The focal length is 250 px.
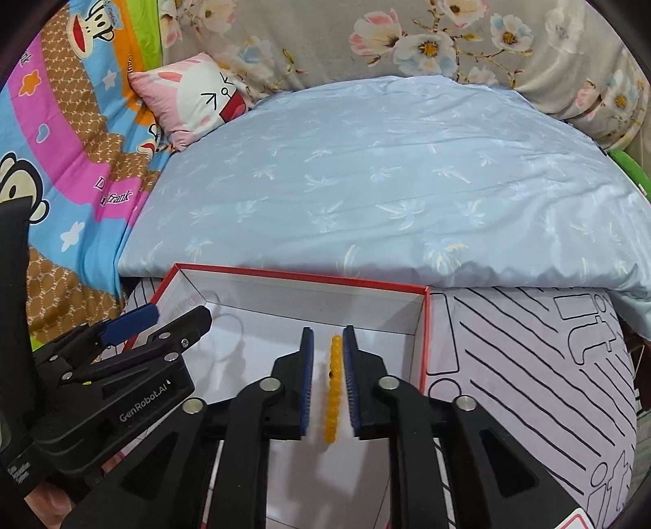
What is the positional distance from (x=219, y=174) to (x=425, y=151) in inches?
13.60

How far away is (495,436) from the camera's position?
0.048 metres

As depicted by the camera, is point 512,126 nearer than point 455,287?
No

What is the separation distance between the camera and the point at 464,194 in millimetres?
248

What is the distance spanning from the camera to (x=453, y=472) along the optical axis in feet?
0.158

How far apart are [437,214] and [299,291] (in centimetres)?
15.7

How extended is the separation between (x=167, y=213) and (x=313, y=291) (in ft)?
1.051

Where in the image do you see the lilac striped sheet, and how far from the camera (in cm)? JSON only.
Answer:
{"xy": [529, 366], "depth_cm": 15.0}

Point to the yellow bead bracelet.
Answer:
[334,387]

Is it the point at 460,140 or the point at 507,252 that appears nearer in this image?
the point at 507,252

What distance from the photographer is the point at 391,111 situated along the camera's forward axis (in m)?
0.487

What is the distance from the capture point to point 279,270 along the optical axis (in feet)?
0.759

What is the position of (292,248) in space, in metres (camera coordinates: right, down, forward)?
(-0.033, -0.025, 0.241)

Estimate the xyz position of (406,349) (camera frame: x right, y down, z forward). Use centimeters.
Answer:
(6.4, 6.1, 18.9)

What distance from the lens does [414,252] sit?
0.209 metres

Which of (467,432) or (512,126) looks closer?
(467,432)

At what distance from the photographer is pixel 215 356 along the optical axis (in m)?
0.216

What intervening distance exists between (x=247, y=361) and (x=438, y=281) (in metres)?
0.182

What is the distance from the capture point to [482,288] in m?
0.207
